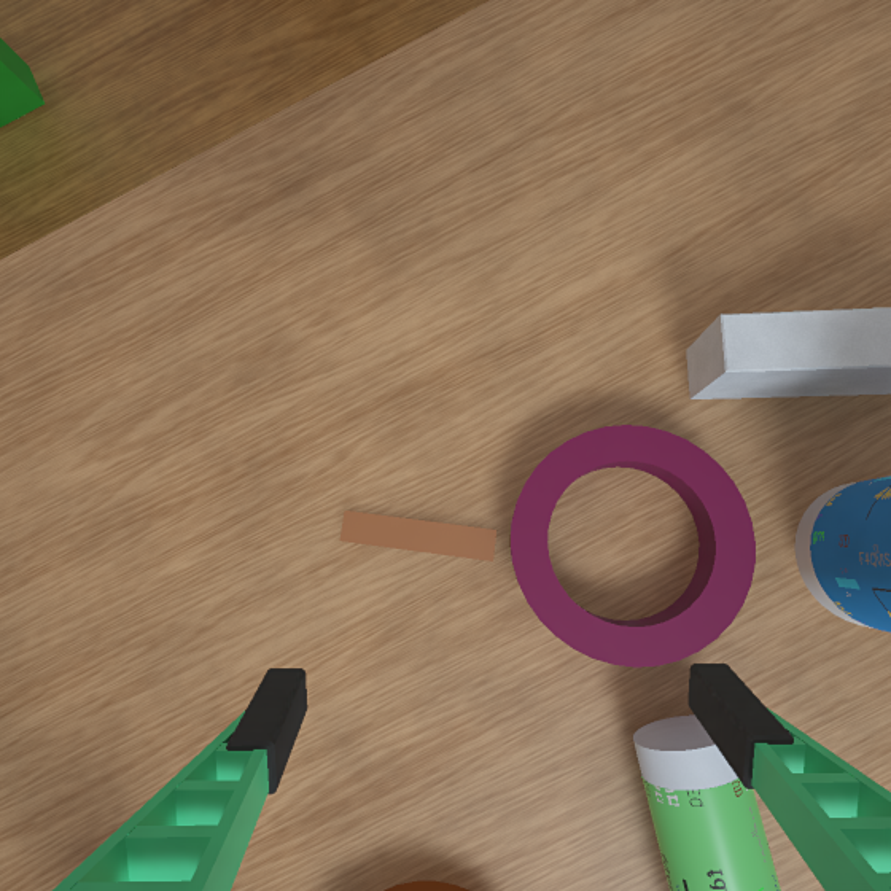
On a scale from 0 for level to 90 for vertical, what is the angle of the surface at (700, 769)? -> Around 4°
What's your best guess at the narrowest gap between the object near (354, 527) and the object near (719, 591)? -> Around 0.7 centimetres
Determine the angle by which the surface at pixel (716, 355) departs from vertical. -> Around 1°
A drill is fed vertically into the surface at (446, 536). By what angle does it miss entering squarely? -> Around 0°
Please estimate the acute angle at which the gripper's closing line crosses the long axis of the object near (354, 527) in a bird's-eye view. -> Around 8°
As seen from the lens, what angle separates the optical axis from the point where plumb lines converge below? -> Around 11°
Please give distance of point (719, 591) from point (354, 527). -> Around 17.8 centimetres
